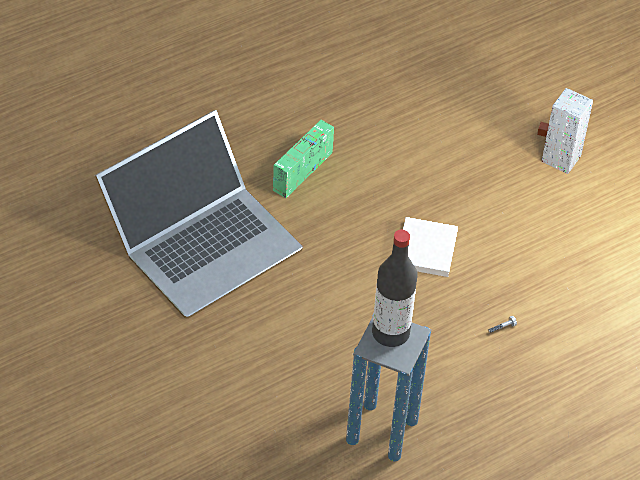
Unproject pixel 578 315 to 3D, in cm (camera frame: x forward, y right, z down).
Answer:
(425.4, 57.4, 16.8)

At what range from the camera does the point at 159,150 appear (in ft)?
14.088

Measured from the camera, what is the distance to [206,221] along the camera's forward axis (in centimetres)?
436.5

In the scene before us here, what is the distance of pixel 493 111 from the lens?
15.209 ft

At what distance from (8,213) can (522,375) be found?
1224mm

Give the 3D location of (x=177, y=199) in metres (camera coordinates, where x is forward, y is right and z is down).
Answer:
(4.340, -0.323, -0.092)

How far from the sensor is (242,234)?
4.346m

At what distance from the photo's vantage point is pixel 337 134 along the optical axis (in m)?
4.568

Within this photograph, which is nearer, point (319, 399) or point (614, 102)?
point (319, 399)

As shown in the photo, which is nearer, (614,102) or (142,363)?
(142,363)

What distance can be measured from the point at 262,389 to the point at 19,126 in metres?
0.946

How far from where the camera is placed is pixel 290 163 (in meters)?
4.381

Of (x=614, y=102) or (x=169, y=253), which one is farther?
(x=614, y=102)

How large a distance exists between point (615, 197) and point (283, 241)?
792mm

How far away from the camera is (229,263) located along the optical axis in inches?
168.96

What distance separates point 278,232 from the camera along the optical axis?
14.285 ft

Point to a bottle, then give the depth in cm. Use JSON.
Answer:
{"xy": [395, 294], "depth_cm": 365.4}

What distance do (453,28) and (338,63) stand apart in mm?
319
